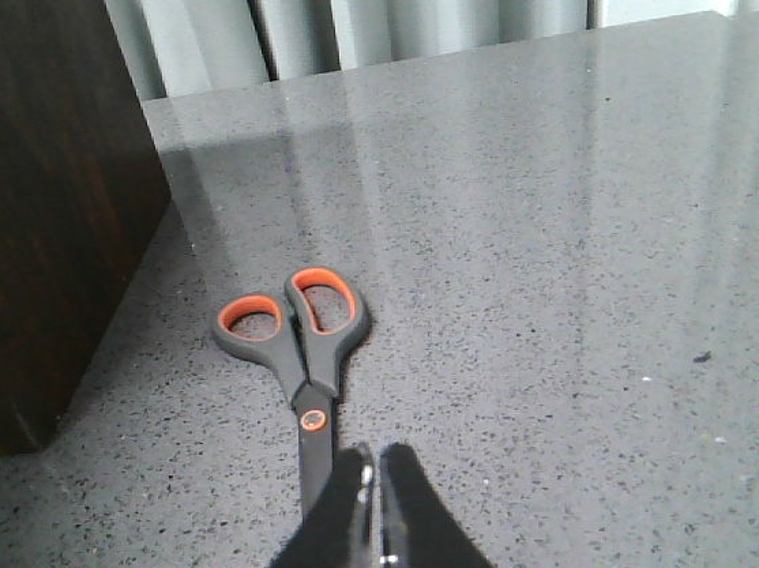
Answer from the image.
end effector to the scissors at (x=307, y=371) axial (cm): 18.0
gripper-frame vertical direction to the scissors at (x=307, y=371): down
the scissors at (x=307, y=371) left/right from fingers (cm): left by 2.9
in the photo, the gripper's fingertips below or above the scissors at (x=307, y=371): below
